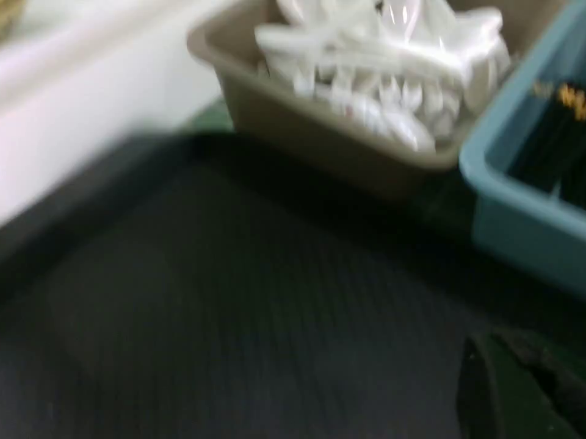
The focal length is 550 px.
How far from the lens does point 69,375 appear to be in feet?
1.061

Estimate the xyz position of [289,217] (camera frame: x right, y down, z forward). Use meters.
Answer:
(-0.002, -0.001, 0.404)

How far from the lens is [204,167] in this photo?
43.9 centimetres

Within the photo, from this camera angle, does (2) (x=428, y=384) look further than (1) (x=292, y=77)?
No

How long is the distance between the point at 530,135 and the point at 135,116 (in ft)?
1.037

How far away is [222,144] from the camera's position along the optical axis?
0.455m

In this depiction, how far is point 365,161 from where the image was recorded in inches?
15.25

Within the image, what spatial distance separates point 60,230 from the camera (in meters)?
0.376

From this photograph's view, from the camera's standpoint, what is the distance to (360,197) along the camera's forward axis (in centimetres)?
41.4

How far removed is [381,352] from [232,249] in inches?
4.91

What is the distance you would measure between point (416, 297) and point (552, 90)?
0.233 meters

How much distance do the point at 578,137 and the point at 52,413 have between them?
43.0 centimetres

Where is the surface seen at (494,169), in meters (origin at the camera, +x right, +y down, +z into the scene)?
(0.141, -0.035, 0.387)

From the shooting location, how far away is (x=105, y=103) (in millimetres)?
394

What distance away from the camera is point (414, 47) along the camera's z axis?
0.420 m

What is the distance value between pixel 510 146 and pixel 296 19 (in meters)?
0.197

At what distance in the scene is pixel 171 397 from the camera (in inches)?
12.38

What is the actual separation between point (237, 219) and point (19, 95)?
0.158 m

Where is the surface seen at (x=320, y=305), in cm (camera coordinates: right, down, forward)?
(1.7, 5.5, 35.3)

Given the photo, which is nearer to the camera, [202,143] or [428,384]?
[428,384]

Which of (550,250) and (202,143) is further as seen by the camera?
(202,143)
